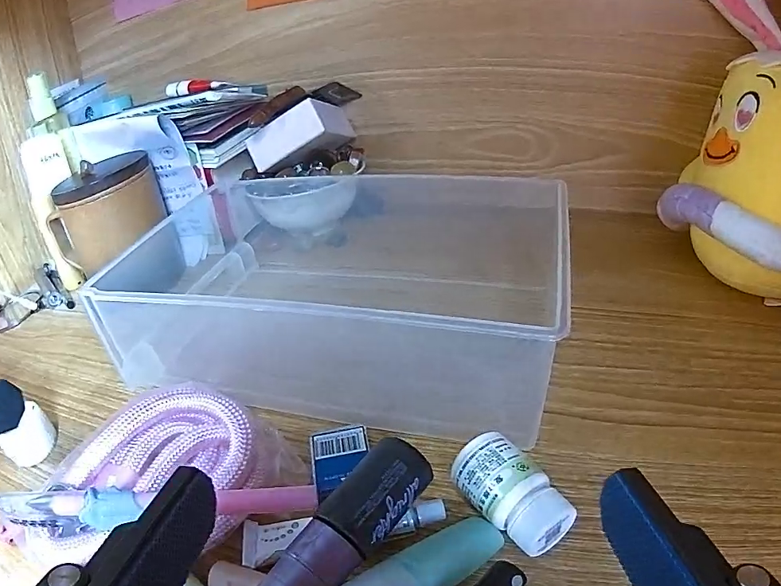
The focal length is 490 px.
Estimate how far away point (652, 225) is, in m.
0.39
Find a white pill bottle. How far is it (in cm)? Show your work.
Position in the image: (501, 482)
Opposite edges: (488, 519), (537, 466)
Span in the image = √((537 − 488)² + (519 − 466)²) = 72 px
Physical span ≈ 2.8 cm
Depth = focal length × physical span / span in the image = 490 × 2.8 / 72 = 19.1 cm
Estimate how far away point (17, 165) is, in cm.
39.2
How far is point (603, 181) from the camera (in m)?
0.40
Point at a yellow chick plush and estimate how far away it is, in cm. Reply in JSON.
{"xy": [775, 184], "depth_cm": 21.9}
